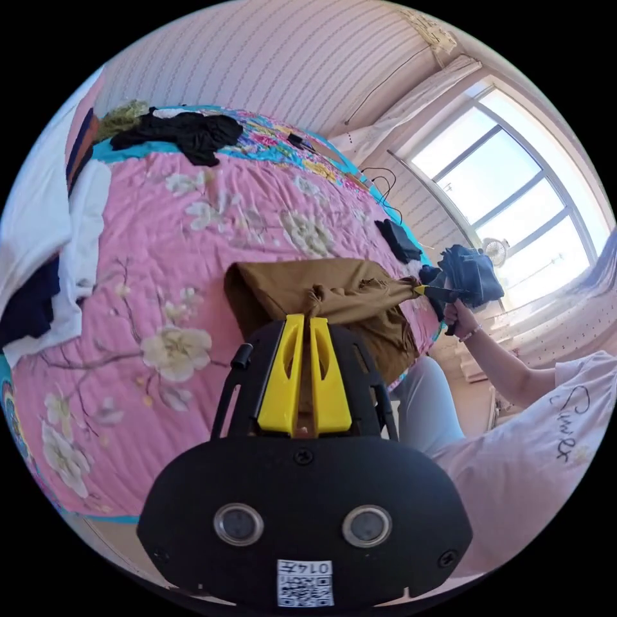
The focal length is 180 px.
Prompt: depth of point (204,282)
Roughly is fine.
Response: Approximately 0.28 m.

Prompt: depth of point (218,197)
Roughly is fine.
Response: Approximately 0.36 m.

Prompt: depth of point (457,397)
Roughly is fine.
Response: Approximately 1.30 m.

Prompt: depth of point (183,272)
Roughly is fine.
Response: Approximately 0.26 m.

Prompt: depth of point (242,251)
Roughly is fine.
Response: Approximately 0.35 m.

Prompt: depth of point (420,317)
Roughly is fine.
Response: Approximately 0.64 m.

